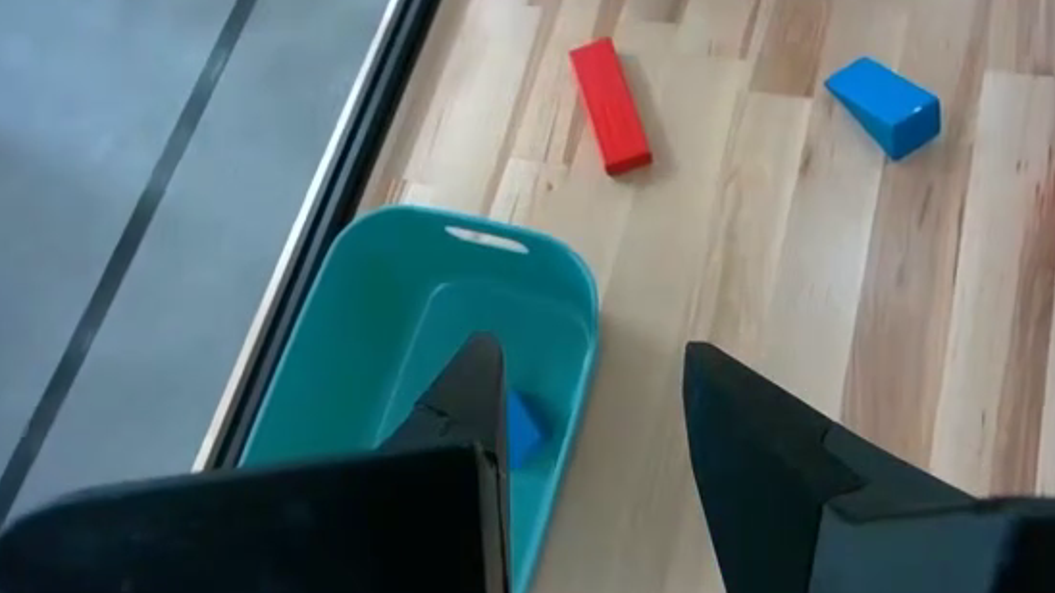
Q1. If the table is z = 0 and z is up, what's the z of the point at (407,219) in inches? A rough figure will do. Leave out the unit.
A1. 3

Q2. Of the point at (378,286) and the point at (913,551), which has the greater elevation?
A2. point at (913,551)

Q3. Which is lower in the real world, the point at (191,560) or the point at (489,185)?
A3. point at (489,185)

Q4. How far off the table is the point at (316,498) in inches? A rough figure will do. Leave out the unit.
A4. 12

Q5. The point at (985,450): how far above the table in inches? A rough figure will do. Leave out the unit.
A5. 0

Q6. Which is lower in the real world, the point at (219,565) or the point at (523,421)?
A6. point at (523,421)

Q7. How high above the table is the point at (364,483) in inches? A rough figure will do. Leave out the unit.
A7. 12

